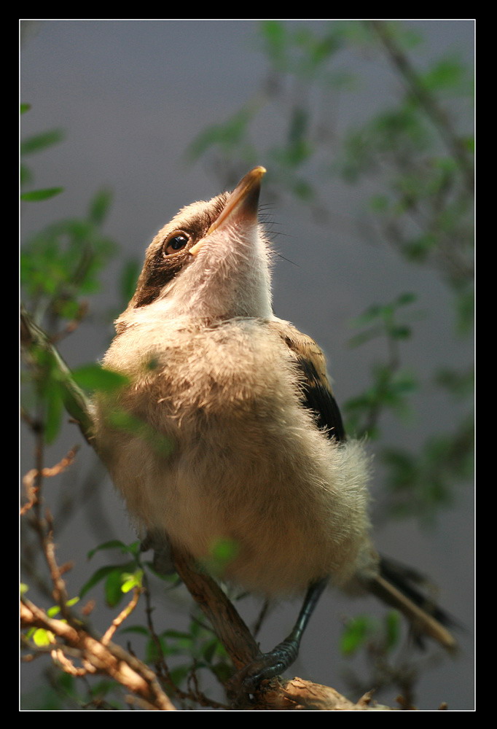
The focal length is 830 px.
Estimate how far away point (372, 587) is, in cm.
23.8
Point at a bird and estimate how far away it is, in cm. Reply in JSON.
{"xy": [240, 429], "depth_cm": 16.6}
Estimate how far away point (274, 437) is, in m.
0.168
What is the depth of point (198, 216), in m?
0.186
